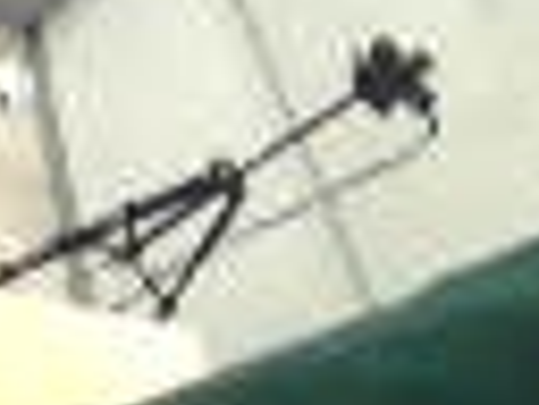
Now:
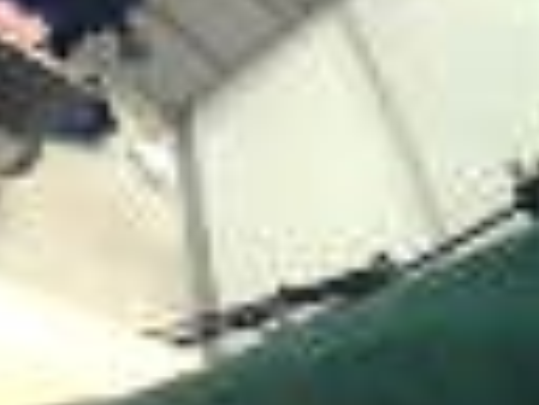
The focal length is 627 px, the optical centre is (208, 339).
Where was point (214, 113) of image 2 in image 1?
[64, 24]
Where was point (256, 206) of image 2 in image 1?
[111, 117]
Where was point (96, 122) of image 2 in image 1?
out of view
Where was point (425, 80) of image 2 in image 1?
out of view
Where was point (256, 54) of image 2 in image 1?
out of view
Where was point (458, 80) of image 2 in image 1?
out of view
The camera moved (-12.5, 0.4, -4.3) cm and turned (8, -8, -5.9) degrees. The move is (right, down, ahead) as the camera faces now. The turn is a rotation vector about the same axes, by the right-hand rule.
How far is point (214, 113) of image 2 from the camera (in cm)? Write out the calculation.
Same point in image 1: (64, 24)
Lens distortion: too large to triangulate
Depth ~ 236.8 cm
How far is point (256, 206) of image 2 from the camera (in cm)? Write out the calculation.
Same point in image 1: (111, 117)
Lens distortion: too large to triangulate
Depth ~ 205.9 cm
